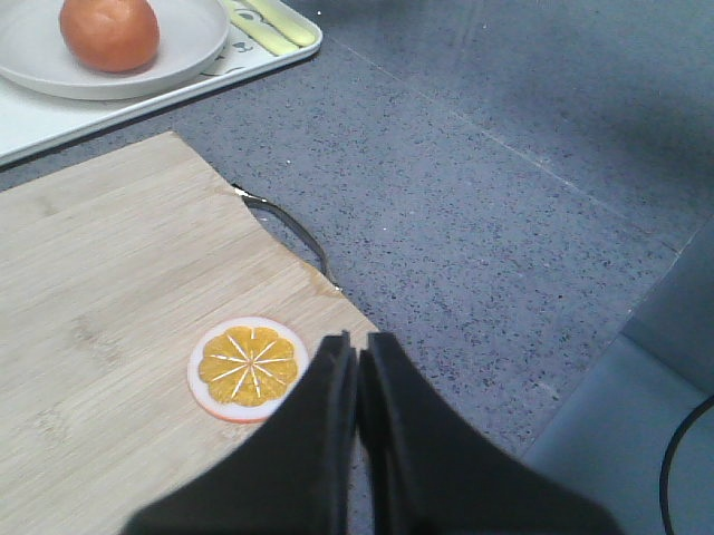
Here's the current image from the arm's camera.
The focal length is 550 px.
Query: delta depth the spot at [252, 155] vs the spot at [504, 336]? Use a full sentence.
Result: Taking the spot at [504, 336] as the reference, the spot at [252, 155] is farther away by 8.3cm.
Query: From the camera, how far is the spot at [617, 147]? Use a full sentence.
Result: The distance from the camera to the spot at [617, 147] comes out to 46.6cm.
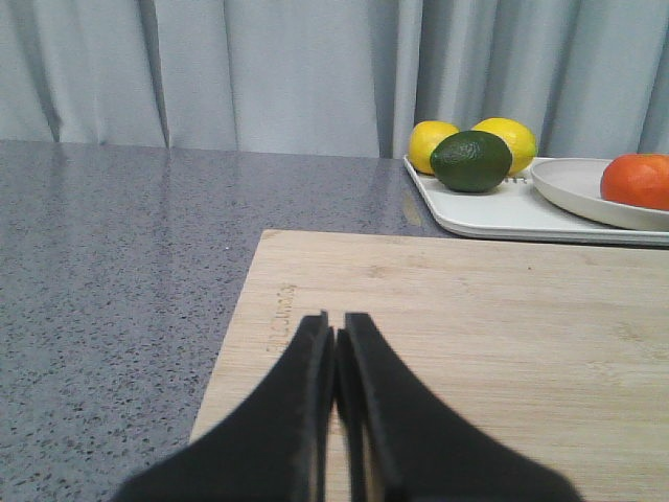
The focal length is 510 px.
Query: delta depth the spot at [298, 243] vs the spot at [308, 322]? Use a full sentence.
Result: Taking the spot at [308, 322] as the reference, the spot at [298, 243] is farther away by 24.7cm.
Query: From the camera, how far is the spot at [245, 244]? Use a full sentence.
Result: The distance from the camera to the spot at [245, 244] comes out to 40.1cm.
